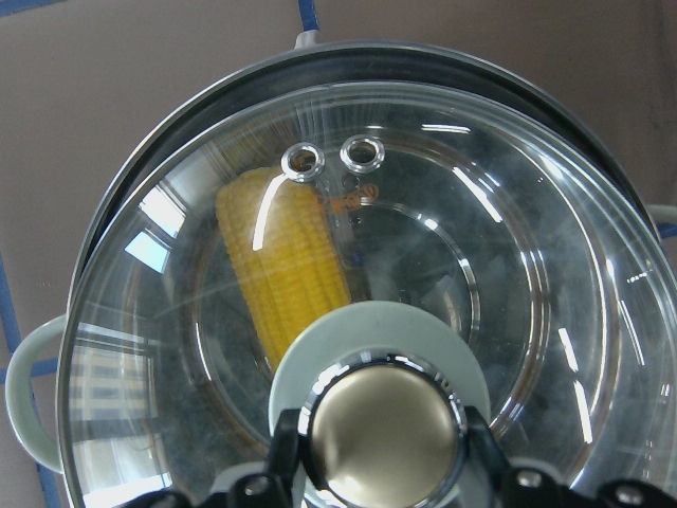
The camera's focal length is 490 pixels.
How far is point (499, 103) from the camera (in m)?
0.18
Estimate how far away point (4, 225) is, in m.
0.32
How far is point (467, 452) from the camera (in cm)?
13.7
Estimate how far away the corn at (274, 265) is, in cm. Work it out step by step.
Physical size ≈ 4.2 cm
Endpoints: (237, 279), (332, 245)
Apparent size = √((332 - 237)² + (279 - 245)²) = 101 px
Distance = focal length · physical size / apparent size = 490 · 4.2 / 101 = 20.4 cm
